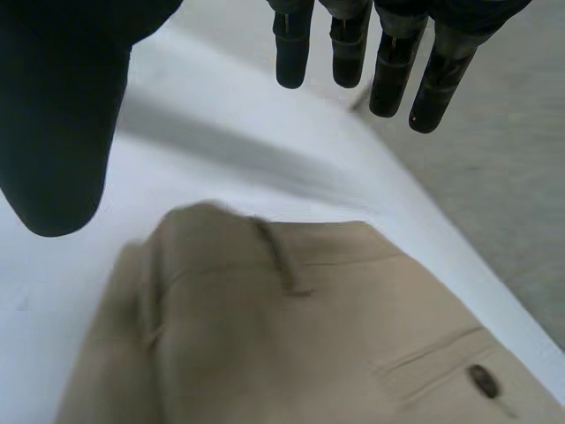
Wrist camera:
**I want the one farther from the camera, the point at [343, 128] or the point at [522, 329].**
The point at [343, 128].

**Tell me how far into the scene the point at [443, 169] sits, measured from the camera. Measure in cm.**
71.6 centimetres.

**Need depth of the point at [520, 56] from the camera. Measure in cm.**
63.2 centimetres.

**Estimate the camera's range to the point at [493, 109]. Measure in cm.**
65.6 centimetres.

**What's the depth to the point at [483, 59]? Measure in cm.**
68.3 centimetres.

